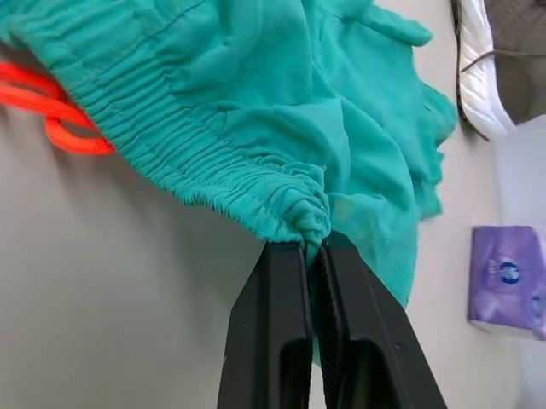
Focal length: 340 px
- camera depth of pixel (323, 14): 188 millimetres
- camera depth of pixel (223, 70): 100 millimetres
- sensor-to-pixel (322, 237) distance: 82 millimetres
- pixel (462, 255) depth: 393 millimetres
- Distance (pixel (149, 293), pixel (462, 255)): 385 millimetres
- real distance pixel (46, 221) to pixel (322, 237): 81 millimetres
